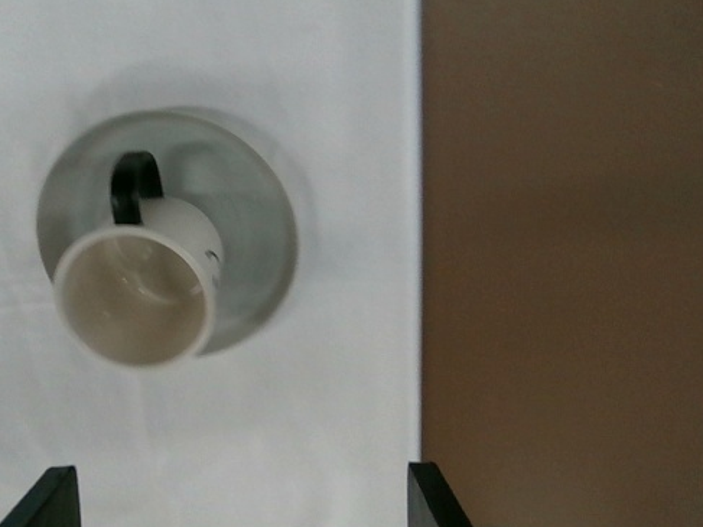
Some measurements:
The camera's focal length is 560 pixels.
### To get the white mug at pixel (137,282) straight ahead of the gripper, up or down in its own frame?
Up.

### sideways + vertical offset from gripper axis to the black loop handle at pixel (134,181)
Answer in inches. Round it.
3in left and 4in up.

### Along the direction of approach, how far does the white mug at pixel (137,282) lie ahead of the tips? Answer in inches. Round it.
Approx. 10in.

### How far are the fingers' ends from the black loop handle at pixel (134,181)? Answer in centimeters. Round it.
Approx. 20cm.

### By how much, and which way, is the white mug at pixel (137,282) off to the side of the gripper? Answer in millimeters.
91mm left.

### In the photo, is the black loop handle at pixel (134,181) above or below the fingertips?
Above.

